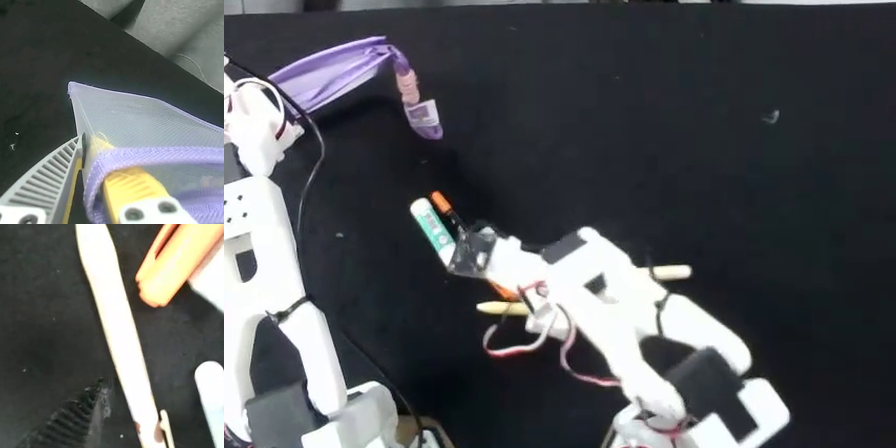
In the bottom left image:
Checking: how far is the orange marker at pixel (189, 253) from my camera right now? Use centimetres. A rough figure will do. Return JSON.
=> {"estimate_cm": 9}
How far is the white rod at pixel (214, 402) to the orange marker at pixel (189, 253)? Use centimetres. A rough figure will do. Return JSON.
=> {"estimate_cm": 6}
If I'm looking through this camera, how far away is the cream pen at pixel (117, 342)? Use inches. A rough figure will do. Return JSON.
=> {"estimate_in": 4}
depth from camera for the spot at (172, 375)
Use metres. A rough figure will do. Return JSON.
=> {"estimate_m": 0.12}
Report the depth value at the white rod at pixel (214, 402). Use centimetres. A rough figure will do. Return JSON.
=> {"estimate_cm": 11}
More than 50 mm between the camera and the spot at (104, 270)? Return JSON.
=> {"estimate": true}
